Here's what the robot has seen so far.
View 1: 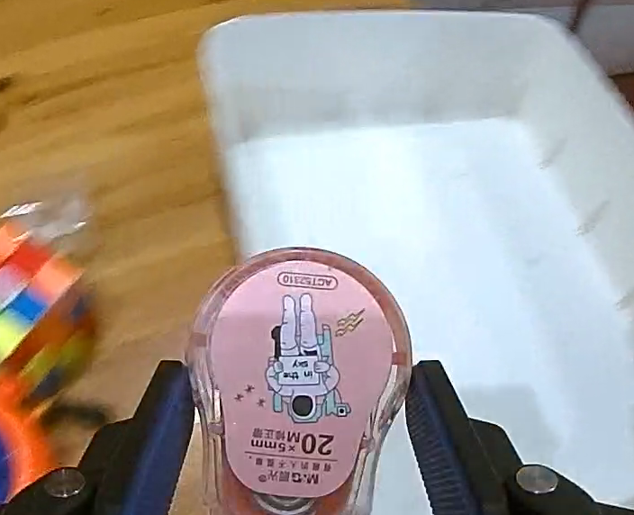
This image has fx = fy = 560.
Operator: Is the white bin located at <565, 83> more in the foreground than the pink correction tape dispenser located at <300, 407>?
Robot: no
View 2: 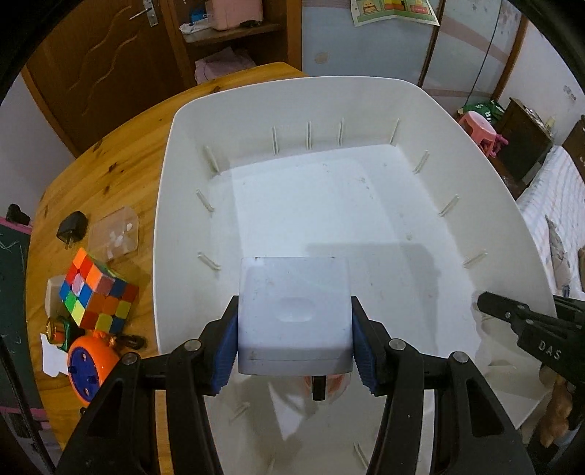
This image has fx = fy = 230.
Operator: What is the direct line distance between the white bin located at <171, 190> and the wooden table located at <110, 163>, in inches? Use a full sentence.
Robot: The white bin located at <171, 190> and the wooden table located at <110, 163> sit about 11.2 inches from each other.
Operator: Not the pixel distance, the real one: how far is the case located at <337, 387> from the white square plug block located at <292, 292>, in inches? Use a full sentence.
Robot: The segment joining the case located at <337, 387> and the white square plug block located at <292, 292> has a length of 3.6 inches.
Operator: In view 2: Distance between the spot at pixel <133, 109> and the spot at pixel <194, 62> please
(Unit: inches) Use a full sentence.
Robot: Going straight from the spot at pixel <133, 109> to the spot at pixel <194, 62> covers 17.9 inches.
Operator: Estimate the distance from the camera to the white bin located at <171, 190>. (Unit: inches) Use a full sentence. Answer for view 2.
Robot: From the lens, the white bin located at <171, 190> is about 5.1 inches away.
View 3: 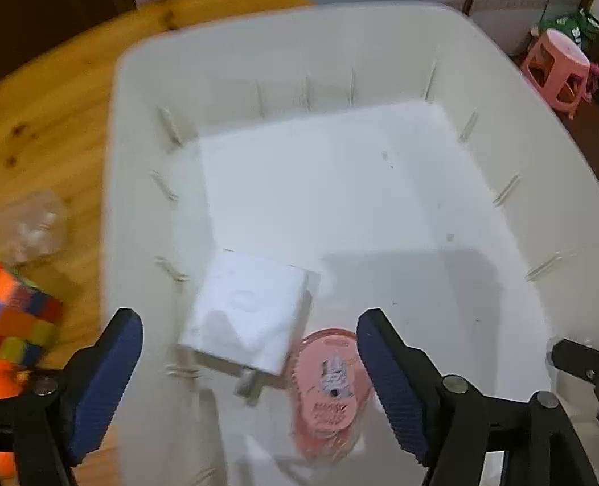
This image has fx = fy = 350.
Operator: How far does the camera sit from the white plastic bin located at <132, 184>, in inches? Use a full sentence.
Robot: The image puts the white plastic bin located at <132, 184> at a depth of 6.4 inches.
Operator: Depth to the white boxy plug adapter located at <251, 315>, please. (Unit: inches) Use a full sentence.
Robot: The white boxy plug adapter located at <251, 315> lies at roughly 6.7 inches from the camera.
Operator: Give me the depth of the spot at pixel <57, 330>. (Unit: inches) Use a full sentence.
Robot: The range from the camera to the spot at pixel <57, 330> is 7.6 inches.
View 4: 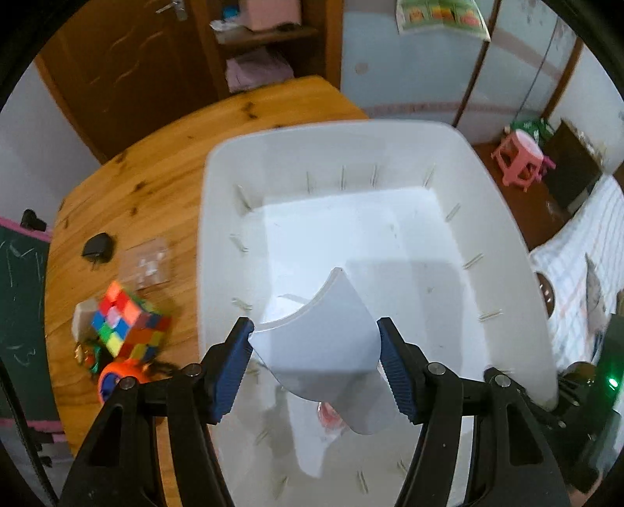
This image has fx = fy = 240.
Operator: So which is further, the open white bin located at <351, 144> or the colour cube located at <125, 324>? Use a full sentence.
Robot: Between the open white bin located at <351, 144> and the colour cube located at <125, 324>, the one lying at greater depth is the open white bin.
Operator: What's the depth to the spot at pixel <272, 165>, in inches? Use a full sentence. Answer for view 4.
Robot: Along the camera's viewing axis, the spot at pixel <272, 165> is 8.6 inches out.
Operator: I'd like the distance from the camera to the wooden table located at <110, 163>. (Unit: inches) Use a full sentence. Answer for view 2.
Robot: The image puts the wooden table located at <110, 163> at a depth of 10.5 inches.
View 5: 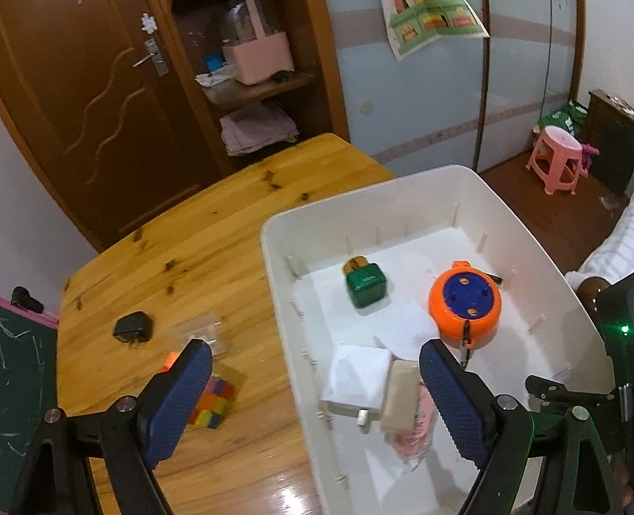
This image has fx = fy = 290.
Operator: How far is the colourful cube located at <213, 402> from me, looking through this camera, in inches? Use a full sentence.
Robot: The distance between the lens and the colourful cube located at <213, 402> is 9.7 inches.
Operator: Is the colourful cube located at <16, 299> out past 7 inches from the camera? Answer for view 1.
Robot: yes
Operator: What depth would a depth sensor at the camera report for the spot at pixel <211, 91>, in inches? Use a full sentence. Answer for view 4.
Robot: In camera coordinates, the spot at pixel <211, 91> has a depth of 39.7 inches.
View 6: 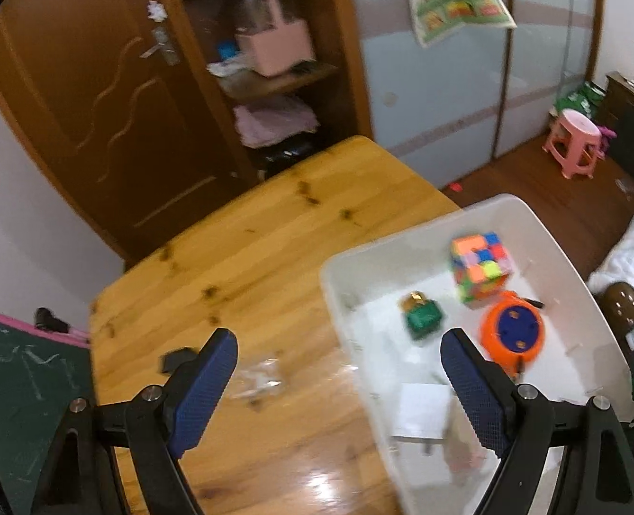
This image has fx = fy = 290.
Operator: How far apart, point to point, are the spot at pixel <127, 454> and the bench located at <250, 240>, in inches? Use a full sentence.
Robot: As the crow flies, the spot at pixel <127, 454> to the bench located at <250, 240> is 16.0 inches.
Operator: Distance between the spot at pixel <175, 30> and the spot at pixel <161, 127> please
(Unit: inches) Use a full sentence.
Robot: Measured in 3D, the distance from the spot at pixel <175, 30> to the spot at pixel <161, 127> is 17.7 inches.
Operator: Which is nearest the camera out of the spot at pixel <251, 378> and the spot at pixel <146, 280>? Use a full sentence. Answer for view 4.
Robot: Between the spot at pixel <251, 378> and the spot at pixel <146, 280>, the one closer to the camera is the spot at pixel <251, 378>.
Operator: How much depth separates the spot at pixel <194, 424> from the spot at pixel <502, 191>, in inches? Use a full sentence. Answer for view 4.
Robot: Behind the spot at pixel <194, 424>, at a greater camera distance, sits the spot at pixel <502, 191>, by 41.7 inches.
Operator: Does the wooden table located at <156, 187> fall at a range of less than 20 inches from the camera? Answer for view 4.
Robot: yes
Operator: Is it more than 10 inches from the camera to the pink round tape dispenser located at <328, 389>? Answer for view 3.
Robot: no
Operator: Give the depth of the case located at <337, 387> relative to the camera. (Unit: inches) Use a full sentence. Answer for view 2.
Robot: From the lens, the case located at <337, 387> is about 5.2 inches away.
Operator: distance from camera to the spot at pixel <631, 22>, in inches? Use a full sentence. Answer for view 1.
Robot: Looking through the camera, the spot at pixel <631, 22> is about 56.1 inches away.
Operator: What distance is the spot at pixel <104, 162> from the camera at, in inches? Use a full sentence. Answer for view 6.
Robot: The camera sees the spot at pixel <104, 162> at a depth of 41.2 inches.
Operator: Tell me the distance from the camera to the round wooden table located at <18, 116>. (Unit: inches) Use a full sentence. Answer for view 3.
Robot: Measured from the camera, the round wooden table located at <18, 116> is 11.2 inches away.
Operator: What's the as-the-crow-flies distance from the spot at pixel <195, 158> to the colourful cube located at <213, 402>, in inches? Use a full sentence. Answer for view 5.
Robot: distance from the spot at pixel <195, 158> to the colourful cube located at <213, 402> is roughly 53.5 inches
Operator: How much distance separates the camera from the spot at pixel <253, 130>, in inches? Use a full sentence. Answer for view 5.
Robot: Seen from the camera, the spot at pixel <253, 130> lies at a depth of 41.8 inches.
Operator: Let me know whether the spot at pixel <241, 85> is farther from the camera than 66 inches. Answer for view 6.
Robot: no
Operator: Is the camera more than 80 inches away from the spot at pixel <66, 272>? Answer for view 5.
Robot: no
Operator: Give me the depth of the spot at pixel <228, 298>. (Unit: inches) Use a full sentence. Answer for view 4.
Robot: The depth of the spot at pixel <228, 298> is 6.9 inches.
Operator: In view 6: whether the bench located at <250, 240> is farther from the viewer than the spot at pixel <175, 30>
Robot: no
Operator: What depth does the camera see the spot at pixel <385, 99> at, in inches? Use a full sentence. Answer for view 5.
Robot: The spot at pixel <385, 99> sits 34.3 inches from the camera.
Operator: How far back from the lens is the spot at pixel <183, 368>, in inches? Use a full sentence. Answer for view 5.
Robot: From where the picture was taken, the spot at pixel <183, 368> is about 3.5 inches away.
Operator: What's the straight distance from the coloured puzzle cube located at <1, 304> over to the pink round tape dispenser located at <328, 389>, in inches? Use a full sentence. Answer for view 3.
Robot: The coloured puzzle cube located at <1, 304> and the pink round tape dispenser located at <328, 389> sit about 7.4 inches from each other.
